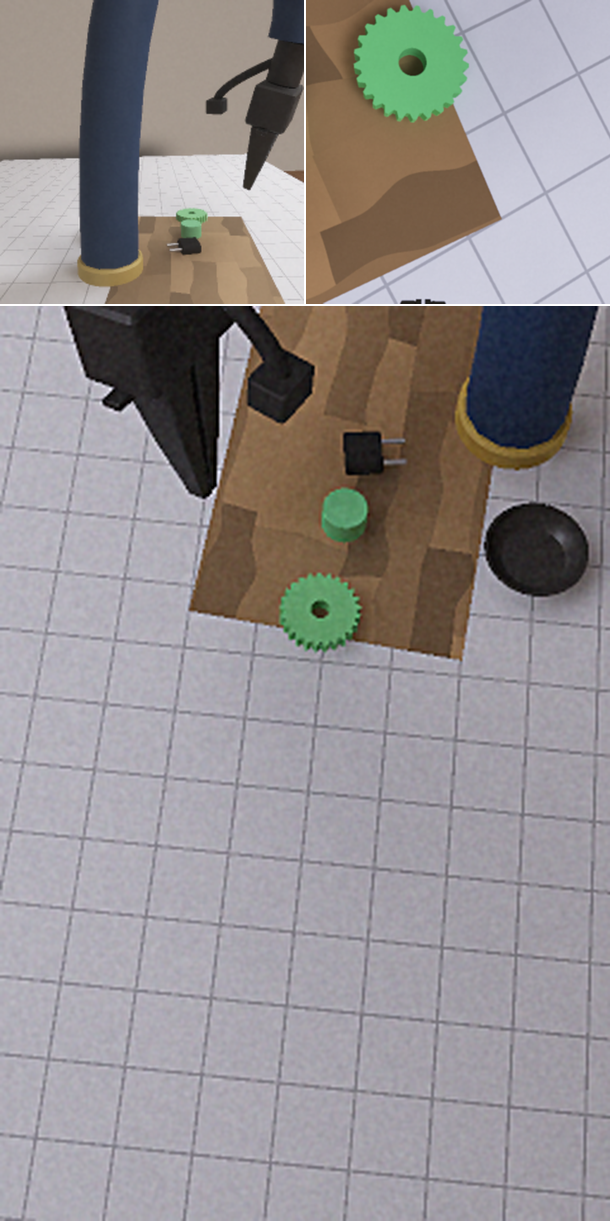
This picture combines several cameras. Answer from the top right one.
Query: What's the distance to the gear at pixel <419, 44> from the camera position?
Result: 194 mm
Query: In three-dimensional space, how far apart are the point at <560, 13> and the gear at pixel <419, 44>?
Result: 90 mm
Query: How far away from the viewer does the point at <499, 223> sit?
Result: 213 mm
